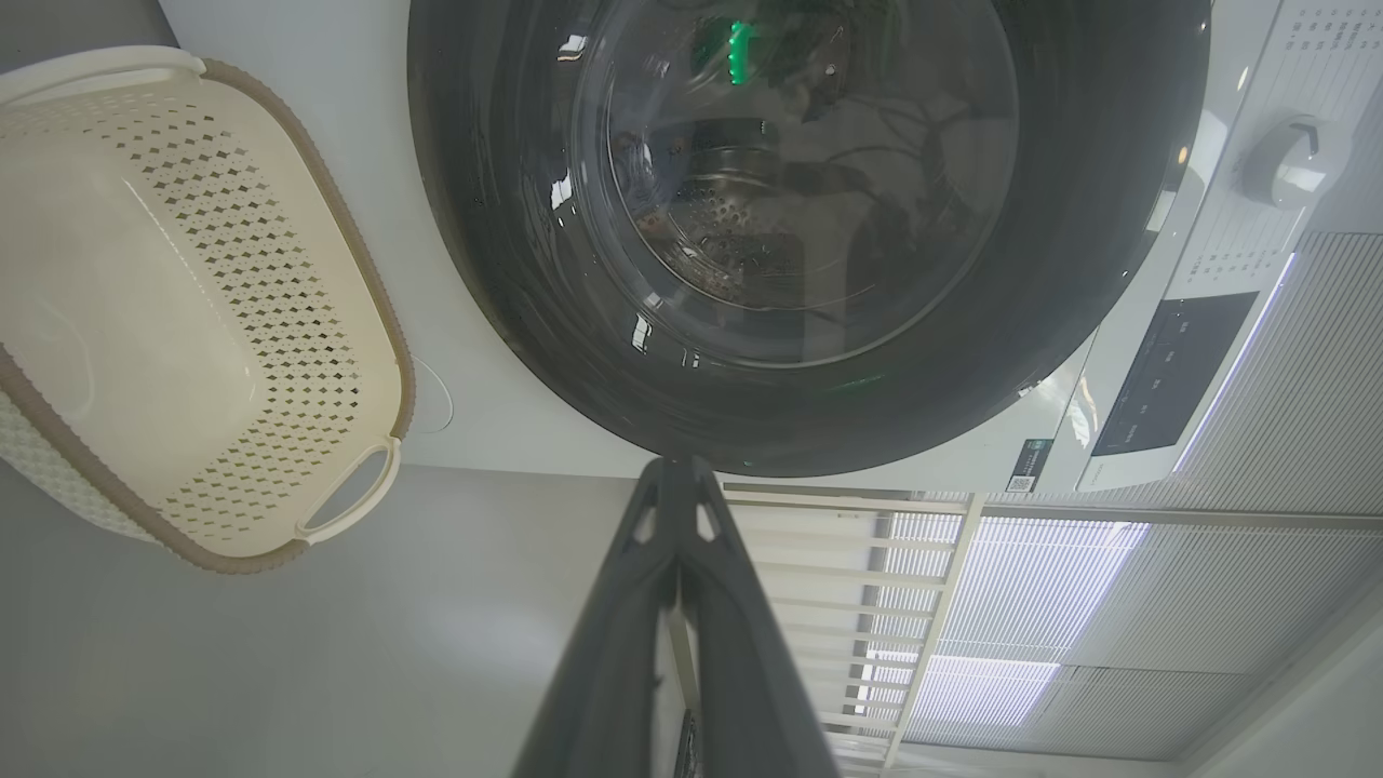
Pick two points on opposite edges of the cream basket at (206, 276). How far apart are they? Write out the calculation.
True span ≈ 28.2 cm
Edge pixels: (206, 63), (206, 567)
Apparent span = 567 − 63 = 504 px
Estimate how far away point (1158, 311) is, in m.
0.352
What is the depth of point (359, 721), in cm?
53.6
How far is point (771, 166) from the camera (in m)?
0.367
